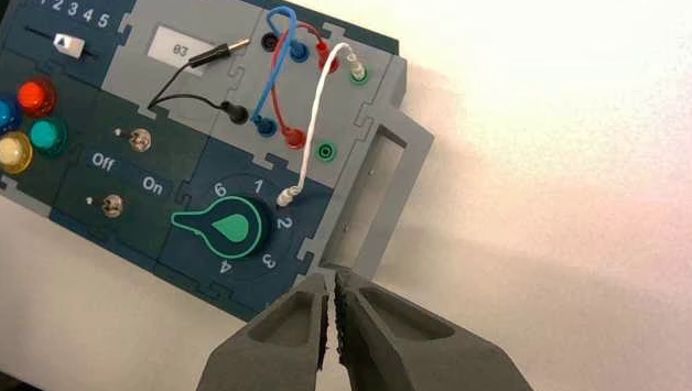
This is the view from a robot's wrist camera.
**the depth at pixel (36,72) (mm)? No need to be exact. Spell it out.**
Three hundred fifty-five millimetres.

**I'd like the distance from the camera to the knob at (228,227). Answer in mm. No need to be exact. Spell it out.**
Three hundred seven millimetres.

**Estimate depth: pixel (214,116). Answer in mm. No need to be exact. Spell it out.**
Three hundred thirty-five millimetres.

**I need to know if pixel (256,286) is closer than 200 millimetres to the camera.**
No.

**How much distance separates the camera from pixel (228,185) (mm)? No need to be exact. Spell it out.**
Three hundred thirty-one millimetres.

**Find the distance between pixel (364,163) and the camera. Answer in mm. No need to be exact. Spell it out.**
Three hundred twenty-six millimetres.

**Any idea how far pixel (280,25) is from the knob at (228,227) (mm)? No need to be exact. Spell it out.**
One hundred forty-eight millimetres.

